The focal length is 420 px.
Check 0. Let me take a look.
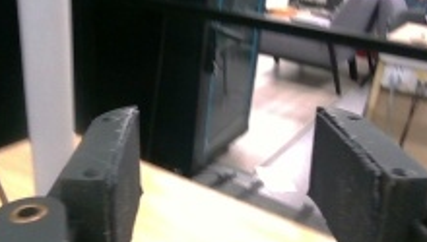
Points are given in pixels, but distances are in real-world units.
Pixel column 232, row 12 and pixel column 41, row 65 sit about 1.09 m from each other.
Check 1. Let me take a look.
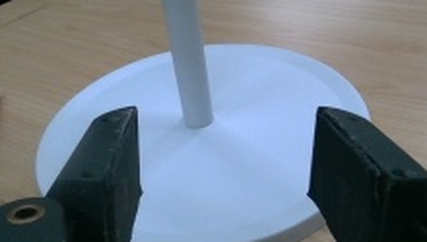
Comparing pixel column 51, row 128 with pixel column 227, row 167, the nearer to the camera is pixel column 227, row 167.
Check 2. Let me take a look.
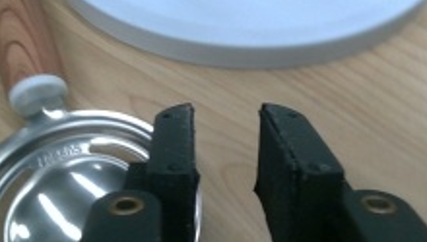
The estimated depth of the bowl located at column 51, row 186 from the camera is 0.12 m.
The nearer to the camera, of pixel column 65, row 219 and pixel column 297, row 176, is pixel column 297, row 176.
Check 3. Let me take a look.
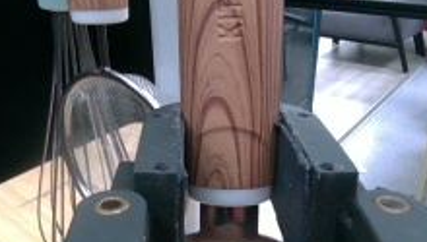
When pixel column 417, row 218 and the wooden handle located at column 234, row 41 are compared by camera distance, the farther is the wooden handle located at column 234, row 41.
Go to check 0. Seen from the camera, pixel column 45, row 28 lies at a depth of 0.17 m.
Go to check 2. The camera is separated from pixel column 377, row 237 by 0.06 m.
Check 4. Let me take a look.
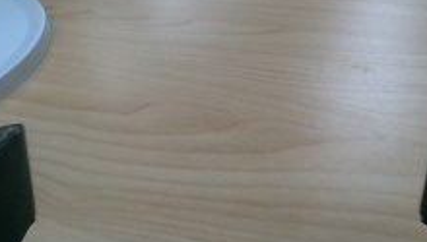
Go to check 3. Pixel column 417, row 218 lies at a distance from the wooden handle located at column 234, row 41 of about 0.05 m.
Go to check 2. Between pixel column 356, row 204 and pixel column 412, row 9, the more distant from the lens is pixel column 412, row 9.
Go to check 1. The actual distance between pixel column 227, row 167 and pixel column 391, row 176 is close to 0.16 m.
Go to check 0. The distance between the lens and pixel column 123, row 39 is 1.53 m.
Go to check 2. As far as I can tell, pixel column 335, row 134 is 0.15 m from the camera.
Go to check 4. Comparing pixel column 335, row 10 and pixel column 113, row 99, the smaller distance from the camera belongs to pixel column 113, row 99.
